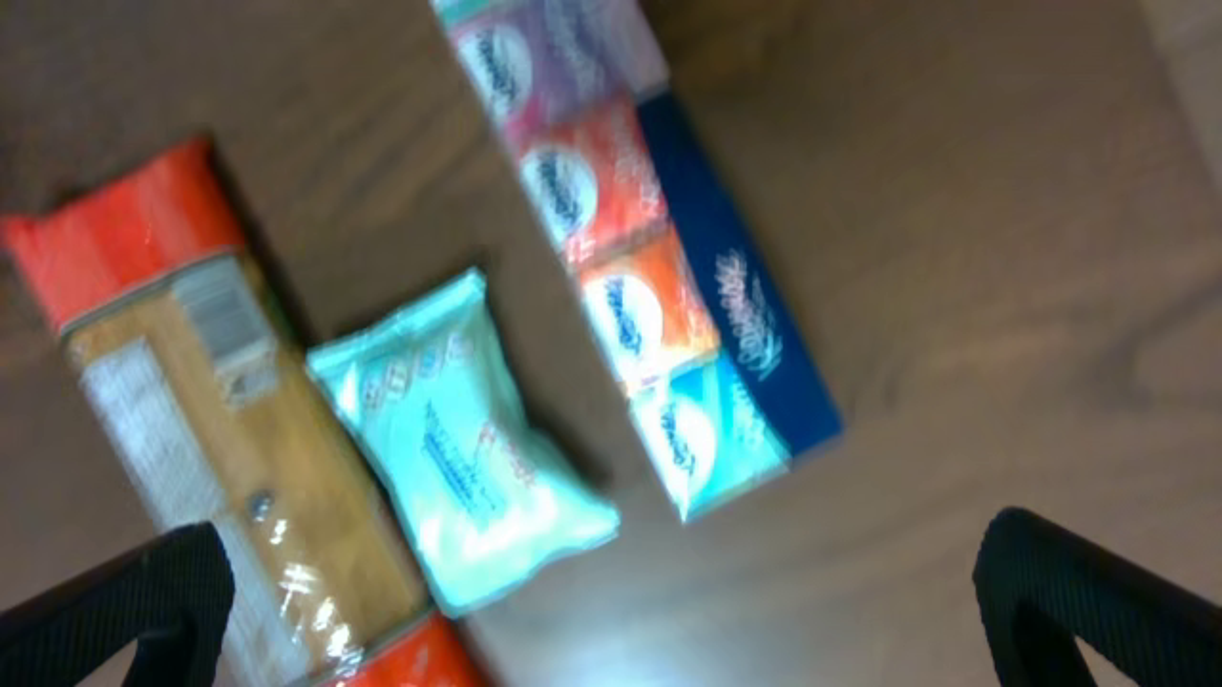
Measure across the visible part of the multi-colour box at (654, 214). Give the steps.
Actual size ≈ 6.8 cm
Endpoints: (562, 260), (720, 183)
Apparent size = √((720 − 562)² + (260 − 183)²) = 176 px
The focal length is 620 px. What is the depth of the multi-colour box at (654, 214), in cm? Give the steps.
Depth = focal length × actual size / apparent size = 620 × 6.8 / 176 = 24.0 cm
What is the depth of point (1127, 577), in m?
0.07
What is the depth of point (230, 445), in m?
0.26
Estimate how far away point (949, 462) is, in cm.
29.5
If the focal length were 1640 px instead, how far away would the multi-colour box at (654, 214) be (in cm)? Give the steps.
Depth = focal length × actual size / apparent size = 1640 × 6.8 / 176 = 63.4 cm
